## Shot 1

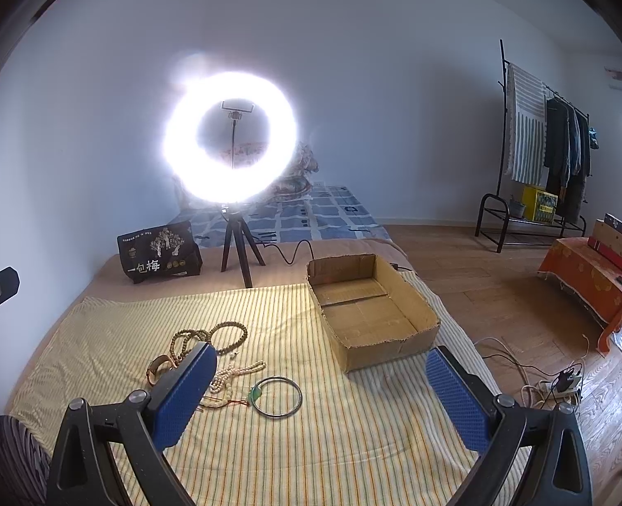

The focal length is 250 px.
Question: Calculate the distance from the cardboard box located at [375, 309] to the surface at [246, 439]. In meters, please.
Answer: About 0.332 m.

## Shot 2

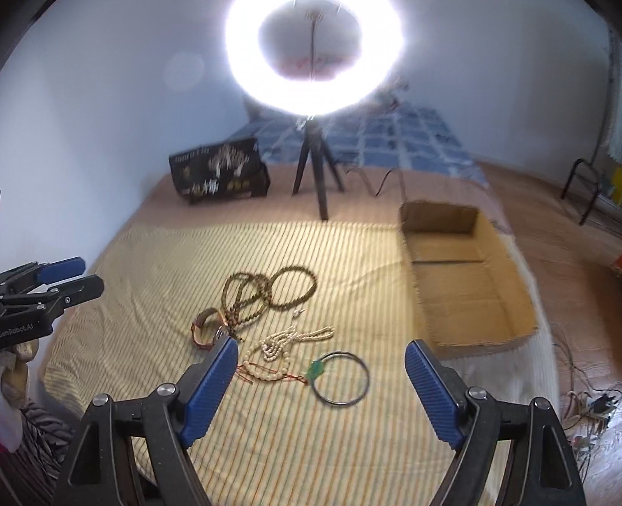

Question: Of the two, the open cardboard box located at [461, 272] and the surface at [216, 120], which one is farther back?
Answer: The farther one is the surface at [216, 120].

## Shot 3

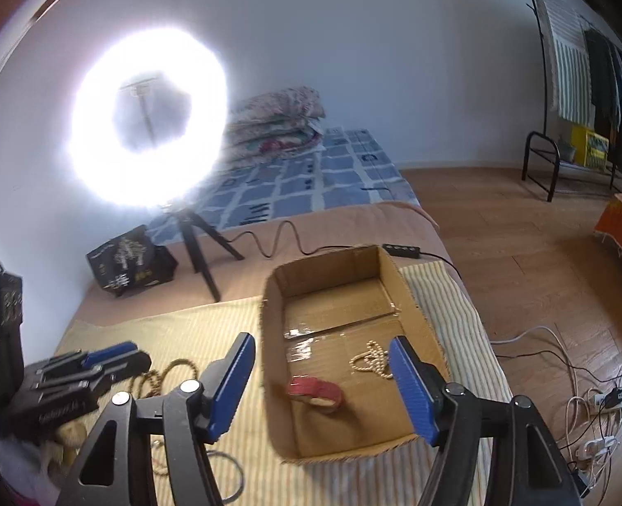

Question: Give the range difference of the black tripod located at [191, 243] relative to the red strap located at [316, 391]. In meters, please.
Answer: It's 0.208 m deeper.

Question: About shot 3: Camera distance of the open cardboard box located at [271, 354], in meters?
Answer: Somewhere near 0.271 m.

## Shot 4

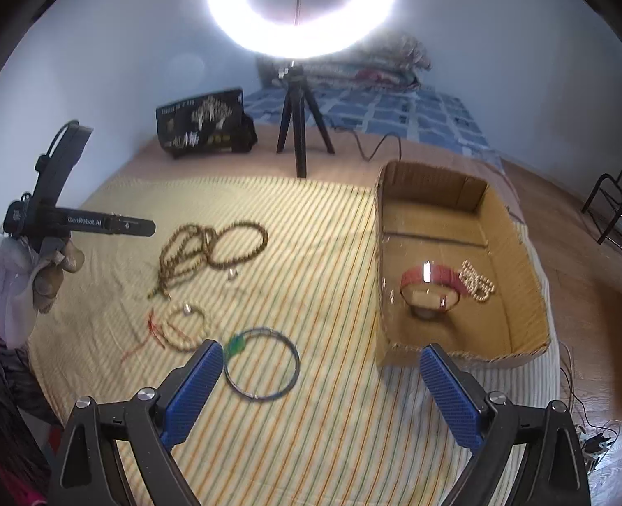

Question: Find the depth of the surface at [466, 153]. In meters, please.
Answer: Approximately 0.528 m.

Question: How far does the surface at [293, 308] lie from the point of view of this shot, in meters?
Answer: About 0.250 m.

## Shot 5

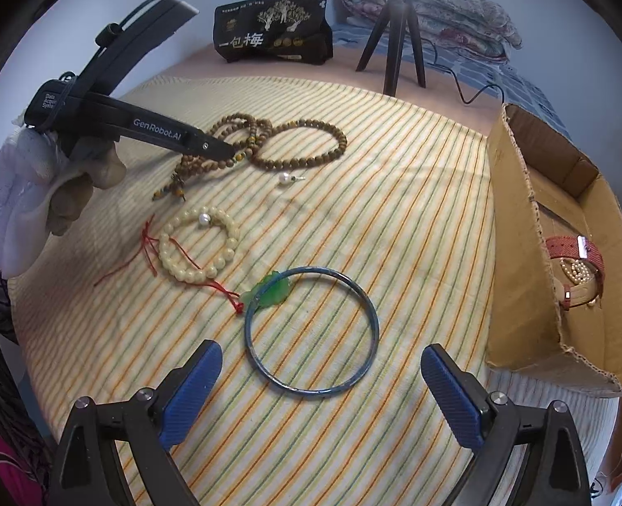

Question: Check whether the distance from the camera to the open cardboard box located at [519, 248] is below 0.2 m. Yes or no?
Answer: Yes.

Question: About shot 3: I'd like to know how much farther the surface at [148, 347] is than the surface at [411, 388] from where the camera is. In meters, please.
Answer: Roughly 0.286 m.

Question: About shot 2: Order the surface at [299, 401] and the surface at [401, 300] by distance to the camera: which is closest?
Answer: The surface at [299, 401].

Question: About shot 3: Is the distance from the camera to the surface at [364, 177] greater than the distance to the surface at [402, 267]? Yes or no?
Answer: Yes.

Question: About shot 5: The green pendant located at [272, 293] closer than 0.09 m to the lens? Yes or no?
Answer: No.

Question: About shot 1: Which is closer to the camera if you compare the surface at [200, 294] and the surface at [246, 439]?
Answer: Looks like the surface at [246, 439].

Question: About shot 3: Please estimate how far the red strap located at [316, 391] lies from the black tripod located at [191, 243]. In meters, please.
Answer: Close to 0.332 m.

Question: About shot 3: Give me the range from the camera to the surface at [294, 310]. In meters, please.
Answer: I'd say 0.365 m.

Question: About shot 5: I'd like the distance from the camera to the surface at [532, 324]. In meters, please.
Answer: Its depth is about 0.077 m.

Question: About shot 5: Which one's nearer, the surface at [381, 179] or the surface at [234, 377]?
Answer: The surface at [234, 377], it seems.

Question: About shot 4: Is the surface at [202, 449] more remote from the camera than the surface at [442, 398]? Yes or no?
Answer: Yes.

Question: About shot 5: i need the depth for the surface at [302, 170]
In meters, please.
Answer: I'd say 0.189 m.

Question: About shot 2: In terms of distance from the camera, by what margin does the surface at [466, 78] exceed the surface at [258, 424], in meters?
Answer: Close to 0.848 m.

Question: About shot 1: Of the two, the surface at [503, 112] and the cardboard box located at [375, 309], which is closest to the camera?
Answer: Closer: the cardboard box located at [375, 309]

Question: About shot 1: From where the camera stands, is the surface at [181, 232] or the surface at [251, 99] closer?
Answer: That's the surface at [251, 99].

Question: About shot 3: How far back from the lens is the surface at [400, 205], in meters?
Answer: That's 0.562 m.

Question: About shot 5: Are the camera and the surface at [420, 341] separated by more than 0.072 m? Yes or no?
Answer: Yes.

